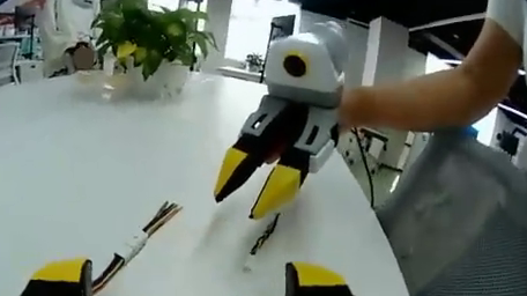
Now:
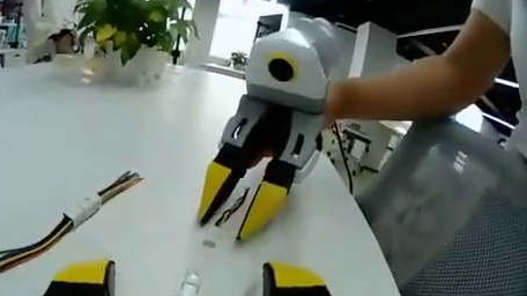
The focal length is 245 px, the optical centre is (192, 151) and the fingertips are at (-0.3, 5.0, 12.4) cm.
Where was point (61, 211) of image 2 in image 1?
[109, 248]
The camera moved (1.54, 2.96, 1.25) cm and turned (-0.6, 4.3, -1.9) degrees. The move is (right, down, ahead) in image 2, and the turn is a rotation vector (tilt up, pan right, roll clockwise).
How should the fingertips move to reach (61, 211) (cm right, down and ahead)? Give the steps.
Match in image 1: (109, 248)
Lens distortion: too large to triangulate
Depth ≈ 16.6 cm
Right of the camera ≈ -10.1 cm
Down from the camera ≈ 4.6 cm
From the fingertips = (right, down, depth) − fingertips = (-10.1, 4.6, 16.6) − (-0.3, 5.0, 12.4) = (-9.8, -0.4, 4.2) cm
If I closed now, would that point be between the fingertips? no
